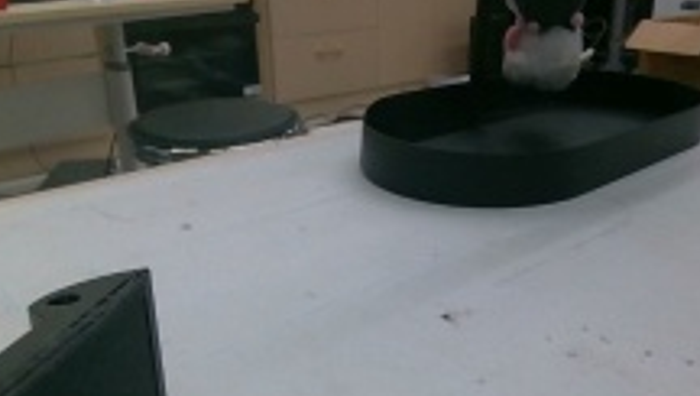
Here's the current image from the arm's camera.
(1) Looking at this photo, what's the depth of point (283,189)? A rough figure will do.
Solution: The depth is 41 centimetres.
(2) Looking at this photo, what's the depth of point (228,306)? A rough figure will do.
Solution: The depth is 28 centimetres.
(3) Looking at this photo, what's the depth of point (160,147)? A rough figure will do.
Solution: The depth is 127 centimetres.
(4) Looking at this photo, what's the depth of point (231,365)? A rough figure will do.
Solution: The depth is 24 centimetres.
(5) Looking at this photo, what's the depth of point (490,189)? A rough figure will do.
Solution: The depth is 37 centimetres.
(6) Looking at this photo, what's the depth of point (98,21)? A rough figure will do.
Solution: The depth is 149 centimetres.
